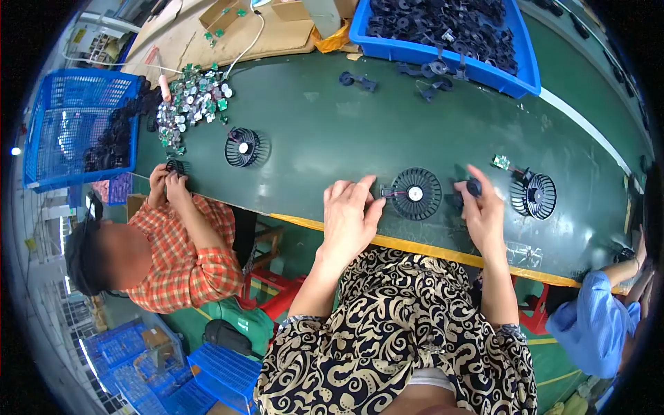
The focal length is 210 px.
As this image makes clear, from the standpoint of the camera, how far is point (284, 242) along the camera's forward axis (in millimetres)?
1247

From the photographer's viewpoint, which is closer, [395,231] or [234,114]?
[395,231]

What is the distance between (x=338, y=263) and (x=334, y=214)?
0.237 ft

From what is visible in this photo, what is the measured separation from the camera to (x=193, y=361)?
1130 millimetres

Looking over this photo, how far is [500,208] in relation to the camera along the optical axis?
254 mm

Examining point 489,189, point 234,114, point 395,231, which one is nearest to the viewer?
point 489,189

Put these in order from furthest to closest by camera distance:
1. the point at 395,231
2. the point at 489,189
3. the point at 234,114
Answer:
1. the point at 234,114
2. the point at 395,231
3. the point at 489,189

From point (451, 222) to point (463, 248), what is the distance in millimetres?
59

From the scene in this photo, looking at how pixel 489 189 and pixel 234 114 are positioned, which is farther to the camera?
pixel 234 114

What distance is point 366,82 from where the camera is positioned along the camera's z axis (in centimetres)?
33.8

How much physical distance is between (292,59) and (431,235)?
476 mm

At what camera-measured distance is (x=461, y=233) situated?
0.343 metres

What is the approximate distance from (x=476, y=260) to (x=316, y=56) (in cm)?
53.3

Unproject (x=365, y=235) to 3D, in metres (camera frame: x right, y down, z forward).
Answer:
(0.045, 0.029, 0.309)

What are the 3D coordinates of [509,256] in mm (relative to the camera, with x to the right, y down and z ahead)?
(348, 82, 314)

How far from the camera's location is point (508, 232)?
0.316 meters

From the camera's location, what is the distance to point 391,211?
14.74 inches

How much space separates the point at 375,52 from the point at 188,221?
587mm

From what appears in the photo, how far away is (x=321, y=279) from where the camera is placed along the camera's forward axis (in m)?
0.323

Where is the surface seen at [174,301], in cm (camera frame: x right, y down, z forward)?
(-41.4, 22.0, 39.8)

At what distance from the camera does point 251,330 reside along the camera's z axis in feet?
2.448

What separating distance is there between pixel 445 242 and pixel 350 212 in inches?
7.85
